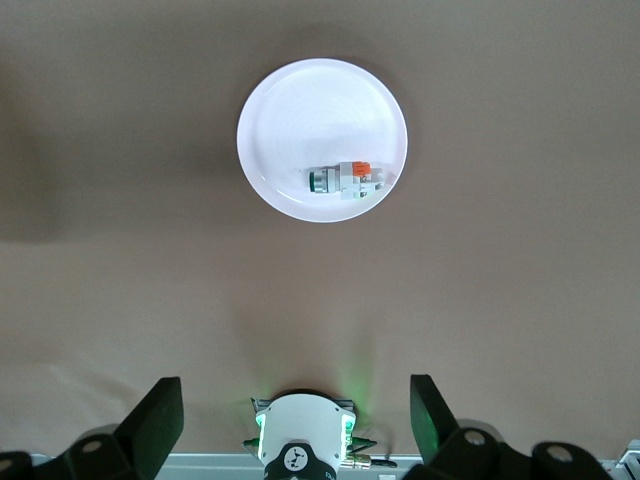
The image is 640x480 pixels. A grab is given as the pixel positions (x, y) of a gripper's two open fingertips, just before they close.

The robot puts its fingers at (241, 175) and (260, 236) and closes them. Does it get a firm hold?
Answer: No

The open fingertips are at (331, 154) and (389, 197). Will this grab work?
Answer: Yes

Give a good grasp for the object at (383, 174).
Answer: [[329, 156], [346, 222]]

